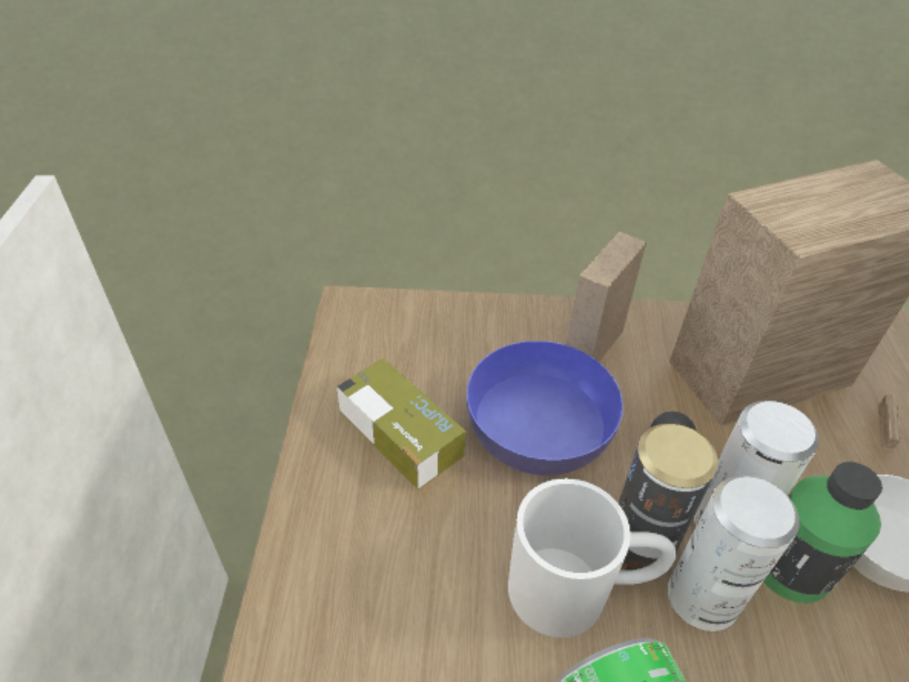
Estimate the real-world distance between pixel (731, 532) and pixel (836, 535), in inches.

4 inches

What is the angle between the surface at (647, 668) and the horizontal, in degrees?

14°

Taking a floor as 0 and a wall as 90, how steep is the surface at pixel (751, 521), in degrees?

0°

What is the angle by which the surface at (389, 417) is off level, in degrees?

0°

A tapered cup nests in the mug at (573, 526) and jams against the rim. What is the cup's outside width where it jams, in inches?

3 inches

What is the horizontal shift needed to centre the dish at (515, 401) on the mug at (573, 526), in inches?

6 inches

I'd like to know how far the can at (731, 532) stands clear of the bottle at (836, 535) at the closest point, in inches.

1 inch

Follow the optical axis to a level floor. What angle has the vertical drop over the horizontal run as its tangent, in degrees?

46°

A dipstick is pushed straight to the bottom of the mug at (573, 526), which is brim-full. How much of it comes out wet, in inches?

4 inches

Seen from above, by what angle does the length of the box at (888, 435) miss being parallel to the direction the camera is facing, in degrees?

18°

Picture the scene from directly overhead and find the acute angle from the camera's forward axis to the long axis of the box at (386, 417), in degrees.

44°

